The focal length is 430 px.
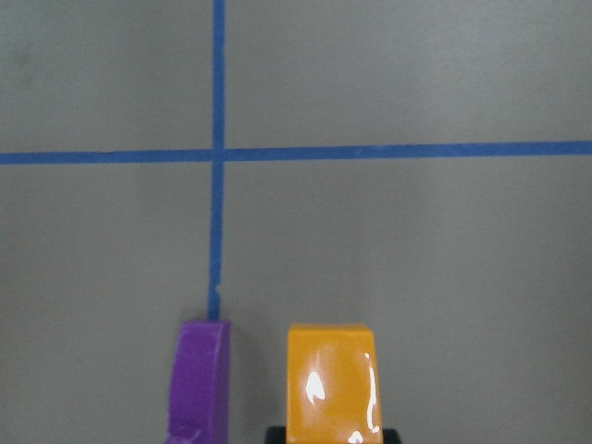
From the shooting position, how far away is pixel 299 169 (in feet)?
1.071

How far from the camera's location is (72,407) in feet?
1.101

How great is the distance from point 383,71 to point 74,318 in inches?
12.21

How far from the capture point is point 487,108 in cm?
30.9

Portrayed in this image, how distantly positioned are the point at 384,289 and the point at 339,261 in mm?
37

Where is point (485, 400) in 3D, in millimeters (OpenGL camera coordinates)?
(128, -123, -291)

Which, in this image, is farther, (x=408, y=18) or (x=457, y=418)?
(x=408, y=18)

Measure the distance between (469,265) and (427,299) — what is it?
38 mm

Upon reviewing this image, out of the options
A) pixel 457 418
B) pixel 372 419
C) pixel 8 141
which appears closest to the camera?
pixel 372 419

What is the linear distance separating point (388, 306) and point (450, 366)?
0.058m

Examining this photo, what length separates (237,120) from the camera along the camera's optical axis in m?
0.336

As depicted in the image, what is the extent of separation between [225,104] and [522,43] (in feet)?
0.738

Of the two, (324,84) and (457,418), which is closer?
(457,418)

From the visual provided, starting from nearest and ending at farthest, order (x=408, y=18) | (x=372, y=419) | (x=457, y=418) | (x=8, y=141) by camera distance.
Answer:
(x=372, y=419) → (x=457, y=418) → (x=408, y=18) → (x=8, y=141)

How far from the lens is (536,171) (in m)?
0.300

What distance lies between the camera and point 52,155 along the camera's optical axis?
0.359 metres

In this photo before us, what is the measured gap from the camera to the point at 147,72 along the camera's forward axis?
13.84 inches

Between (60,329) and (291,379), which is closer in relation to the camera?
(291,379)

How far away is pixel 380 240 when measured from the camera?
1.023 ft

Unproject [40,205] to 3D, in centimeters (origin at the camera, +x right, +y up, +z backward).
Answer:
(-21.5, 1.2, -35.7)

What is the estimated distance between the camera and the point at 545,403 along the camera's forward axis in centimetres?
28.6

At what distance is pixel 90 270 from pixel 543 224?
1.124 ft

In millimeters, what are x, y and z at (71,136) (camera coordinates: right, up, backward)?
(-189, 70, -358)
